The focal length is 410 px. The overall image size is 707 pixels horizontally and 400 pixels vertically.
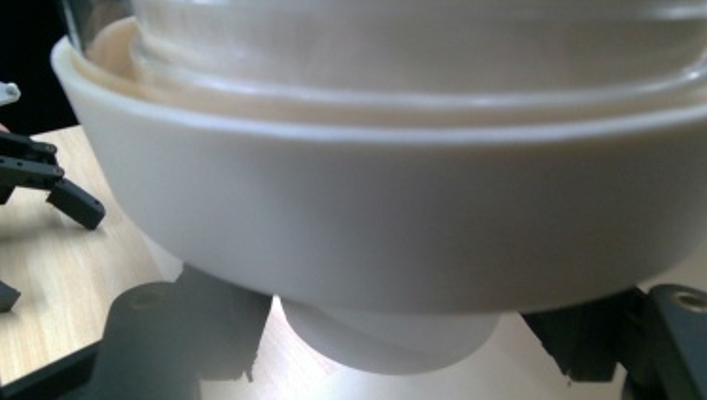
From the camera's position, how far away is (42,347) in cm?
22.9

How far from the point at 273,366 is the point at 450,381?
94 millimetres

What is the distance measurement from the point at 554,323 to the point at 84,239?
336 millimetres

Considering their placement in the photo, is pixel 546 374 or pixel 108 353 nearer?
pixel 108 353

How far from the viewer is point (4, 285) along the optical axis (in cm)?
23.8

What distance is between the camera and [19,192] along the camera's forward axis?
1.163 ft

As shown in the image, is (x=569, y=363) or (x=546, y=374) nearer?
(x=569, y=363)

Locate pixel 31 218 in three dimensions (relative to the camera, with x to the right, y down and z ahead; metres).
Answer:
(-0.258, 0.015, 0.326)

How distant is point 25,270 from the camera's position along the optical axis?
0.916 ft

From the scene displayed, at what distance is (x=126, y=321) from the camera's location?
0.060 metres

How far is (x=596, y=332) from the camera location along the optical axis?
7.2 centimetres

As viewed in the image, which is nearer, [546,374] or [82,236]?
[546,374]

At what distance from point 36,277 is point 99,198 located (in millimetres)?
101

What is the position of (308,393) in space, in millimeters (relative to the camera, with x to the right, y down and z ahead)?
(-22, 95, 202)

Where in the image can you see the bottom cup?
(387, 340)

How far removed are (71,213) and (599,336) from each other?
347 mm

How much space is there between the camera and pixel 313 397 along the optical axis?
0.654 ft

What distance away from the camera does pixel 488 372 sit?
22.0cm
